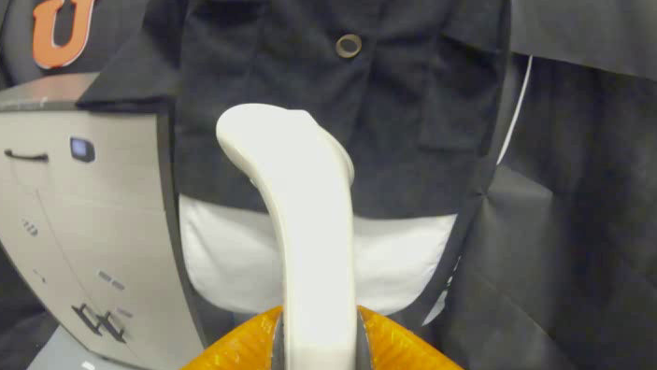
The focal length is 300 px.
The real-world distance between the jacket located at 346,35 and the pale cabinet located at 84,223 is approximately 17.7 in.
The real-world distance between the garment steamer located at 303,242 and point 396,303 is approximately 11.8 in.
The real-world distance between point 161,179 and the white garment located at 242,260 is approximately 5.8 in.
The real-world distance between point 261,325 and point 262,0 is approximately 12.2 in.
